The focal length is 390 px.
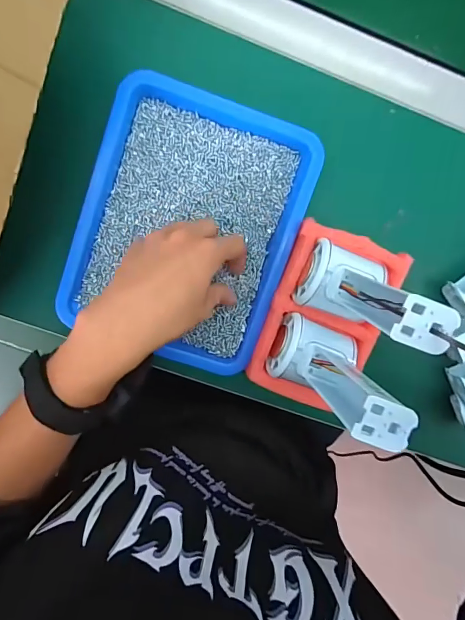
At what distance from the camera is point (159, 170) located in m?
0.323

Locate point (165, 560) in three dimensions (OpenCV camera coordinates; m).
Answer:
(-0.046, 0.168, 0.276)

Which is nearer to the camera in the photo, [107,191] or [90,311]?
[90,311]

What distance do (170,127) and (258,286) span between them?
0.509ft

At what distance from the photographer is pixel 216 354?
13.95 inches

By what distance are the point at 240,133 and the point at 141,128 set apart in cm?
8.3

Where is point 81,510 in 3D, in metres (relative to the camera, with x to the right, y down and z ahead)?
(-0.102, 0.133, 0.267)

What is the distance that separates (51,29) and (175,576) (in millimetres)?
349

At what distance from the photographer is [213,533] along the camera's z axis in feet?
1.033

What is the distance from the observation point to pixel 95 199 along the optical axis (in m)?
0.308

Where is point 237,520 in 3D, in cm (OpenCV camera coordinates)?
(0.3, 17.1, 33.7)

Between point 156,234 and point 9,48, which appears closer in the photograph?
point 9,48

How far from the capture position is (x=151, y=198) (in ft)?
1.072

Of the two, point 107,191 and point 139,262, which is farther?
point 107,191

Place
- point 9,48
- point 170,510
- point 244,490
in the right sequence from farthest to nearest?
point 244,490 > point 170,510 > point 9,48

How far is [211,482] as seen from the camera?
35.3 cm

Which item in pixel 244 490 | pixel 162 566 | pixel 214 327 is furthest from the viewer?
pixel 244 490

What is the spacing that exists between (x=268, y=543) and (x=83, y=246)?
27.8 centimetres

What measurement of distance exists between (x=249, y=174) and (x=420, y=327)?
0.192 metres

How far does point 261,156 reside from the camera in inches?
12.86

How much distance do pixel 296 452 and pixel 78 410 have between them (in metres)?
0.274

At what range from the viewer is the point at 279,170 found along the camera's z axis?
13.00 inches

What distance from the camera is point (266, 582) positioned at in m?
0.288
